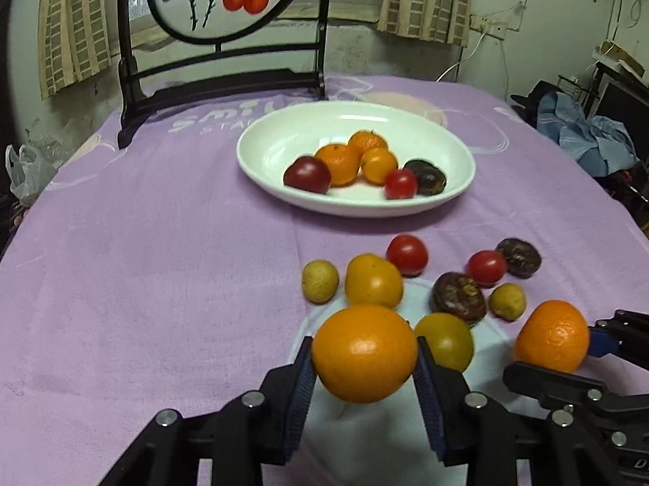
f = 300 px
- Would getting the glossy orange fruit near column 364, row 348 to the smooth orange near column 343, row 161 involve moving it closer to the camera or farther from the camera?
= farther
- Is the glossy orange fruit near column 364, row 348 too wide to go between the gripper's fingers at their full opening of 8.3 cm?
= no
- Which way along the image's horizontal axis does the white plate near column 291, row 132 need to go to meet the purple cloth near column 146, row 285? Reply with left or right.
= left
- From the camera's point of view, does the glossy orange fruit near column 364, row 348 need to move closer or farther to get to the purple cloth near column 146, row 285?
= farther
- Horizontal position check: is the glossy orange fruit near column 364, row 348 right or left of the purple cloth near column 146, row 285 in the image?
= right
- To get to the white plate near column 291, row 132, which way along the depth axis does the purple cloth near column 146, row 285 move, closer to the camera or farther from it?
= farther
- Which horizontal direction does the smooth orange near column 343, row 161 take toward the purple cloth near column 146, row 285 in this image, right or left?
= left
